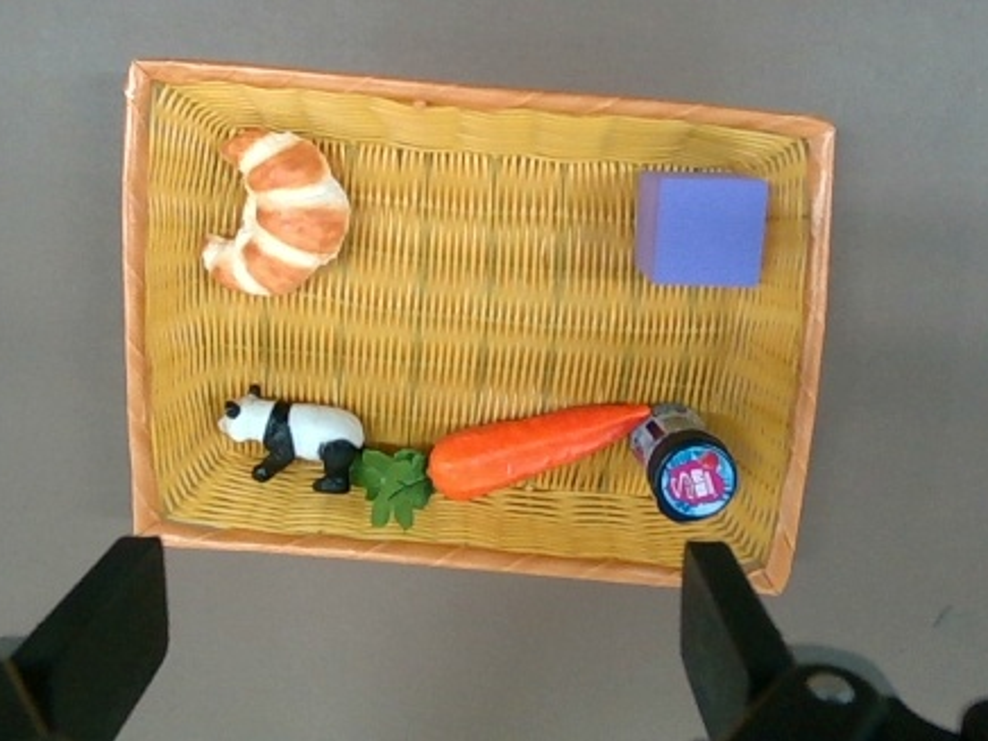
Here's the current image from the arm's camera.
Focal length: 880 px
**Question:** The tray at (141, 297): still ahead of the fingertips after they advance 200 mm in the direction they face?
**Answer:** yes

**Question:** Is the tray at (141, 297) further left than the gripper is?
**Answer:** yes

